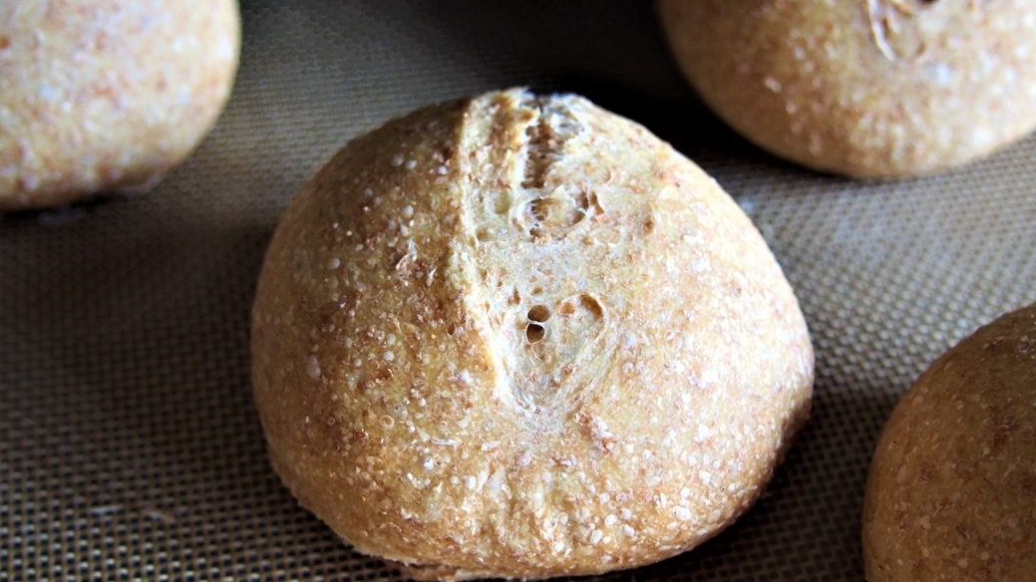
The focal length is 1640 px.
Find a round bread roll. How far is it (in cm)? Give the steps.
Pixel: (525, 344)
Edges: (257, 310), (808, 378)
Size in the image = sqrt((808 - 257)**2 + (378 - 310)**2) = 555 px
Actual size ~ 8.5 cm
Distance from the camera = focal length * actual size / size in the image = 1640 * 8.5 / 555 = 25.1 cm
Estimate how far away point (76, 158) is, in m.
0.299
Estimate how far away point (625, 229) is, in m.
0.254
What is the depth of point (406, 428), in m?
0.246
